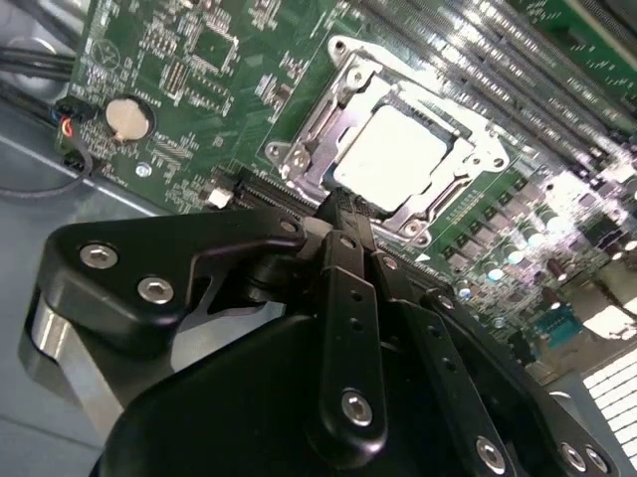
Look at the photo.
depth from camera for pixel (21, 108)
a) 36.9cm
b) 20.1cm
b
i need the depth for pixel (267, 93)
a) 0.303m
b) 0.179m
b
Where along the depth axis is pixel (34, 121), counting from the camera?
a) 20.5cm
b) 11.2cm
a
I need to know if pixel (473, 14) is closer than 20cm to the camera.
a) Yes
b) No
a
